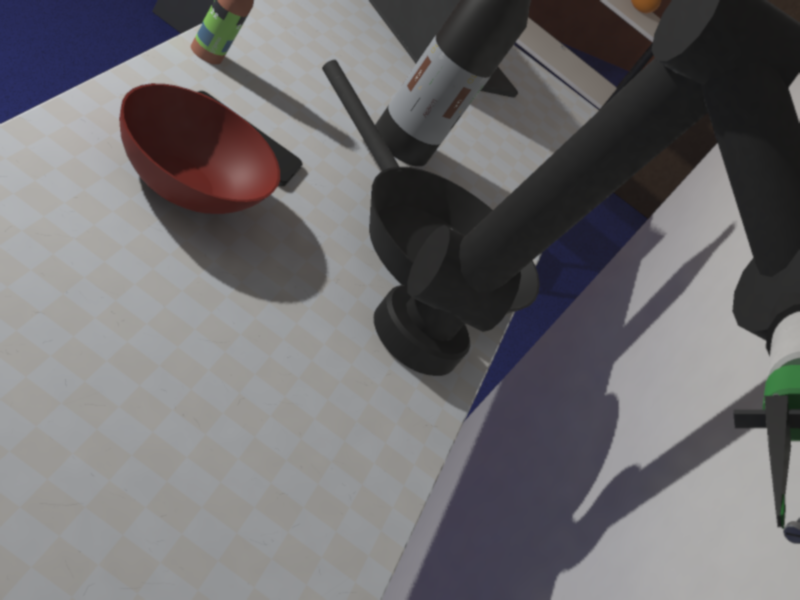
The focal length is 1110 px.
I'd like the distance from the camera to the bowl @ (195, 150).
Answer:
120.4 centimeters
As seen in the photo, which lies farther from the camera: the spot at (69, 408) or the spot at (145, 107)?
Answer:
the spot at (145, 107)
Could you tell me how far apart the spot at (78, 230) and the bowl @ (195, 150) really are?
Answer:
21.9 centimeters
